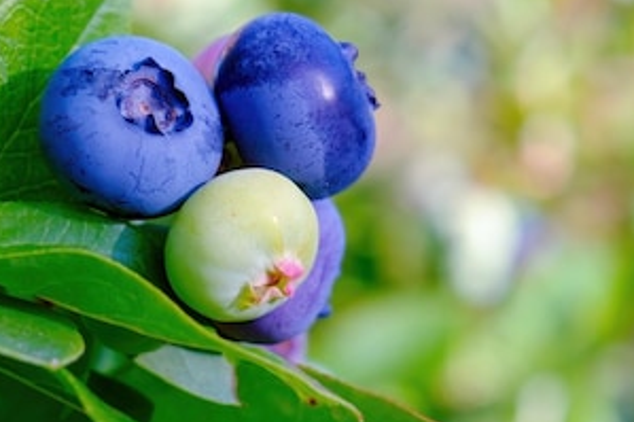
From the image, the width of the blueberry cluster is estimated at 26 millimetres.
Side to side, the width of the blueberry seen at x=297, y=102 is about 15 millimetres.
The estimated depth of the blueberry seen at x=297, y=102 from the camera is 168 millimetres.
Along the camera's viewing axis, the blueberry cluster is 176 millimetres out.
